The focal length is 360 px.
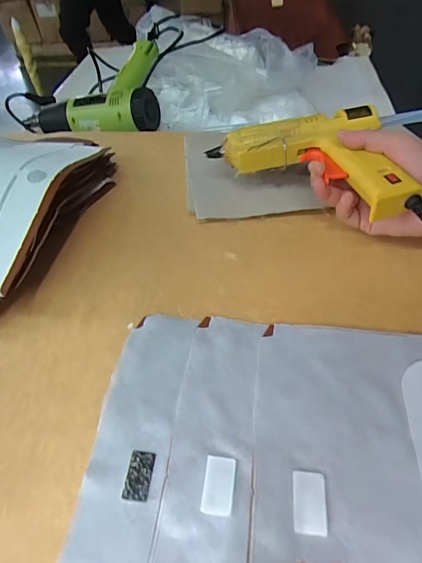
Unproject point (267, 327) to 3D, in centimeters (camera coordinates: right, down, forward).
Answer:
(4.8, 3.8, 30.5)

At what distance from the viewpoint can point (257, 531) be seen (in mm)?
213

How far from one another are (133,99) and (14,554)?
579 millimetres

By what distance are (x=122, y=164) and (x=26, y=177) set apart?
172mm

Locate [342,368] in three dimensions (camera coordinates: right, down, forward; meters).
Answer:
(0.099, 0.065, 0.273)

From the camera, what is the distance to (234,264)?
14.24 inches

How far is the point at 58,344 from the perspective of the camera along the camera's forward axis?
1.014 ft

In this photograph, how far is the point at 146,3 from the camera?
2310 mm

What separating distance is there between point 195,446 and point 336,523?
3.76 inches

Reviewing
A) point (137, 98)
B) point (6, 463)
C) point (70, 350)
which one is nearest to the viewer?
point (6, 463)

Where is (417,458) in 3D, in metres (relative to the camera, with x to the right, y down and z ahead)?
(0.133, 0.113, 0.232)

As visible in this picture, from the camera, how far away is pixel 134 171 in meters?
0.475

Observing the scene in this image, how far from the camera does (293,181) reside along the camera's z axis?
43.9cm

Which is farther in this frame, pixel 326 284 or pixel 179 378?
pixel 326 284

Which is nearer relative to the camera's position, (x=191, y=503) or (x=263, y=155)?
(x=191, y=503)

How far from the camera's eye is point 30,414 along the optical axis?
268mm

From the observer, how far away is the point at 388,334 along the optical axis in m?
0.288

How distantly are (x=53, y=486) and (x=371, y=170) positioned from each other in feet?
1.147

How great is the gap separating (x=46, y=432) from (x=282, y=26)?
107.3cm

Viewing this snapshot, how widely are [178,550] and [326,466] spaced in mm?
103

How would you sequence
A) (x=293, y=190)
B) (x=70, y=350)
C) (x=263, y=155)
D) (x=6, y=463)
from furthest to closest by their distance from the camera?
1. (x=293, y=190)
2. (x=263, y=155)
3. (x=70, y=350)
4. (x=6, y=463)

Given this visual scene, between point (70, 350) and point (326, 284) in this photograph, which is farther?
point (326, 284)

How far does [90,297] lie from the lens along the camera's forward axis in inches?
13.46
